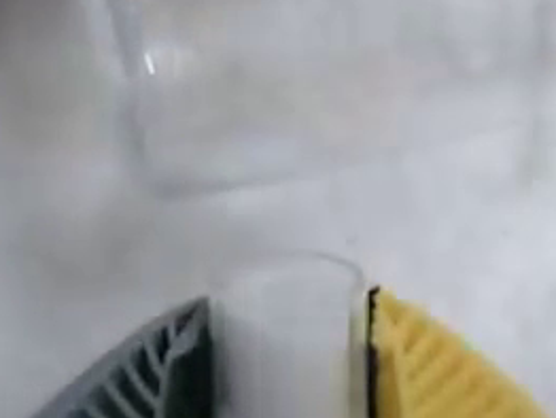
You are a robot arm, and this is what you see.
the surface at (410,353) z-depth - 121 mm
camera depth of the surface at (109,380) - 113 mm
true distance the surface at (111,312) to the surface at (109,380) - 30 mm
